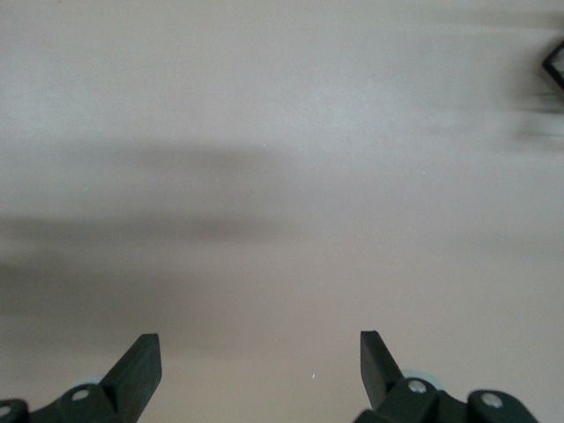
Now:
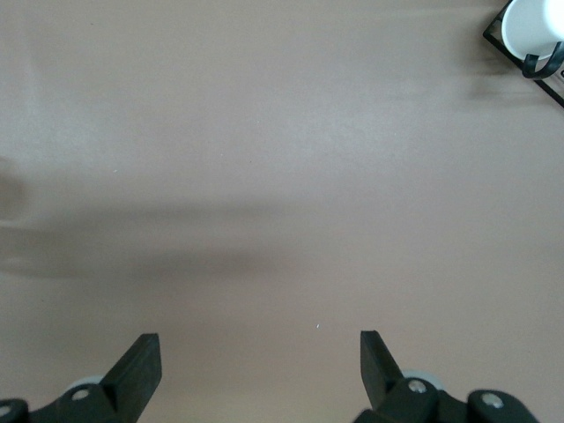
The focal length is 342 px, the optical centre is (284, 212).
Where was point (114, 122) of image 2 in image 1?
[85, 129]
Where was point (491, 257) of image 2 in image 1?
[510, 315]
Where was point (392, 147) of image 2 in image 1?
[418, 187]
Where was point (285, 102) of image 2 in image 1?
[298, 123]
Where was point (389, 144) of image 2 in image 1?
[414, 183]
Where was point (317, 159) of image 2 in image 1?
[329, 194]
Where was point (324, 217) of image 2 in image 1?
[331, 259]
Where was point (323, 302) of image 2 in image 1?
[320, 350]
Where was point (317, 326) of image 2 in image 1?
[311, 374]
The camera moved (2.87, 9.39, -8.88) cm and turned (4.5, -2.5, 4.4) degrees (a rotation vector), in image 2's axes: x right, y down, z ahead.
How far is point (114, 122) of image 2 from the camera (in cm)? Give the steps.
Same point in image 1: (85, 129)
Lens distortion: small
Without the rotation = (85, 129) rotated by (-4.5, 2.5, -4.4) degrees = (103, 173)
Disparity in y = 173 − 122 = 51 px
Pixels from centre = 173 − 212 = -39 px
Depth = (focal length × move down − pixels from centre × move ahead) / disparity = (342 × 9.39 − (-39) × (-8.88)) / 51 = (3211.38 − 346.32) / 51 = 2865.06 / 51 = 56.2 cm
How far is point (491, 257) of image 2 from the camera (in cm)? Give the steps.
Same point in image 1: (510, 315)
Lens distortion: small
Without the rotation = (510, 315) rotated by (-4.5, 2.5, -4.4) degrees = (547, 329)
Disparity in y = 329 − 257 = 72 px
Pixels from centre = 329 − 212 = 117 px
Depth = (focal length × move down − pixels from centre × move ahead) / disparity = (342 × 9.39 − 117 × (-8.88)) / 72 = (3211.38 − (-1038.96)) / 72 = 4250.34 / 72 = 59.0 cm
